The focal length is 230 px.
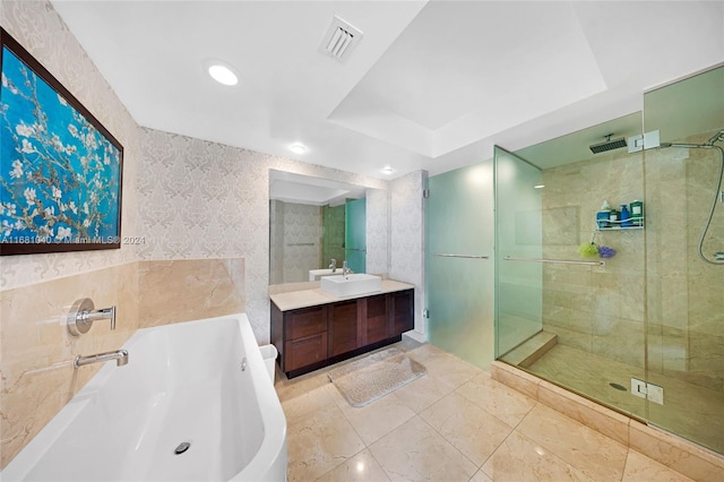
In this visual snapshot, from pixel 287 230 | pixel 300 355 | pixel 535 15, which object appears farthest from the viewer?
pixel 287 230

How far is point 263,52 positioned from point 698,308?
118 inches

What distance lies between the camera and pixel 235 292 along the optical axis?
82.0 inches

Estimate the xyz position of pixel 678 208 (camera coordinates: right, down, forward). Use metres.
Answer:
(2.05, -0.21, 1.47)

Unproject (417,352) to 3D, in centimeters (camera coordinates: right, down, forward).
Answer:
(64, 128, 260)

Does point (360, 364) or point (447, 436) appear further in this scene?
point (360, 364)

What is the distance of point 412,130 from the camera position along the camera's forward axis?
220cm

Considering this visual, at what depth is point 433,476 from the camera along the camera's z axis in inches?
48.9

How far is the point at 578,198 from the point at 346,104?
2477 millimetres

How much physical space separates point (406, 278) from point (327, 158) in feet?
5.76

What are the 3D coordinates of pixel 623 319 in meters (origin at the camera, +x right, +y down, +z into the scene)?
(2.45, 0.73, 2.12)

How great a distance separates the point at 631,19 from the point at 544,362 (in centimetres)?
243

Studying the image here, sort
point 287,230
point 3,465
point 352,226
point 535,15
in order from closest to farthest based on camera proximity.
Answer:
1. point 3,465
2. point 535,15
3. point 287,230
4. point 352,226

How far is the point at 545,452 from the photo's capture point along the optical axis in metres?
1.38

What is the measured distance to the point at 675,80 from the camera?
1255 millimetres

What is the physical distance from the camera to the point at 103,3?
35.4 inches

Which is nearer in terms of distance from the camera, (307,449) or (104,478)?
(104,478)

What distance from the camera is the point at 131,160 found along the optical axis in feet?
5.38

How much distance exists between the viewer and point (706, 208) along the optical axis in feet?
4.57

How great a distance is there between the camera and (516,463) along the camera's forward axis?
1315 mm

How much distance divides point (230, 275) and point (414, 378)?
1.94 metres

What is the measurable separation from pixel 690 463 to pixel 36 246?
322cm

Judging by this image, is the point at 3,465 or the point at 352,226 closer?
the point at 3,465
